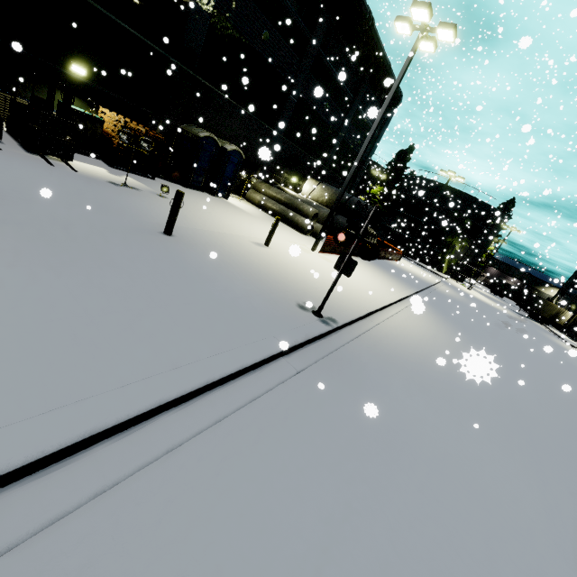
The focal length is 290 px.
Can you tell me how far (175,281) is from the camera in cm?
542

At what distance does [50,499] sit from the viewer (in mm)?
2111

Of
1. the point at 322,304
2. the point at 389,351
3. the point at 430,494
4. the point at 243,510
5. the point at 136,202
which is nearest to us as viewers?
the point at 243,510

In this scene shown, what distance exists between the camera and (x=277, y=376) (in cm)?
456

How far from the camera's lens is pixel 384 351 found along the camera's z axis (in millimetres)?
7695

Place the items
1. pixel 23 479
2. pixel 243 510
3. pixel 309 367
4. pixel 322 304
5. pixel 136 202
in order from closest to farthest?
pixel 23 479
pixel 243 510
pixel 309 367
pixel 322 304
pixel 136 202

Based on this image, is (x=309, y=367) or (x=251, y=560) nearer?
(x=251, y=560)

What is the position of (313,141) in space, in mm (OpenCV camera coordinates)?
(2081, -12374, 24219)

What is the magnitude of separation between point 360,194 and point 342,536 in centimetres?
5885

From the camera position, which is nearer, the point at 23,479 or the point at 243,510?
the point at 23,479

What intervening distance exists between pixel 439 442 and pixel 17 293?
667 cm

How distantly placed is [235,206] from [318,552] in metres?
16.6

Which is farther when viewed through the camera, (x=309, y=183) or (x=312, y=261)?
(x=309, y=183)

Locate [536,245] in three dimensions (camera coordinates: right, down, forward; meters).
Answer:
(7.84, -1.35, 9.10)

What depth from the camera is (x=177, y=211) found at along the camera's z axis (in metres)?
7.22

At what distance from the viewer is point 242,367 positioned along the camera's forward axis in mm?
4086

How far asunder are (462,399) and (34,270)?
8.97m

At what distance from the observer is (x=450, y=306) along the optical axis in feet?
67.4

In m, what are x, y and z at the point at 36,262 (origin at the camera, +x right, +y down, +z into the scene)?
(-3.61, -0.37, 4.14)

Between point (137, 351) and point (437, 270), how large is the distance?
5162 centimetres

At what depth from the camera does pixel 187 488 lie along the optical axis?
105 inches

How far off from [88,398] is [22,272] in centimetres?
236

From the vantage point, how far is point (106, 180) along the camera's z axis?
32.7 feet
